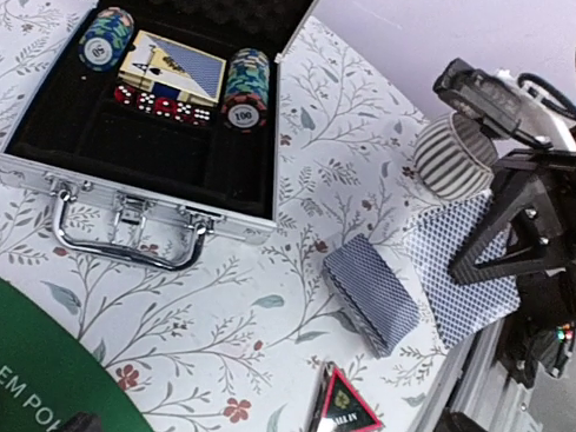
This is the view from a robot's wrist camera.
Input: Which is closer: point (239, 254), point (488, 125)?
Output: Point (488, 125).
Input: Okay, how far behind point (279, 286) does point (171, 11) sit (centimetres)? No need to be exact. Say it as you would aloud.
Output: Five centimetres.
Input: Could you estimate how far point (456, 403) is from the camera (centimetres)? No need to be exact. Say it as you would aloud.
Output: Thirty-two centimetres.
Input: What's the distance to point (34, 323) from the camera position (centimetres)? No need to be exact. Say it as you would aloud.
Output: Twenty centimetres.
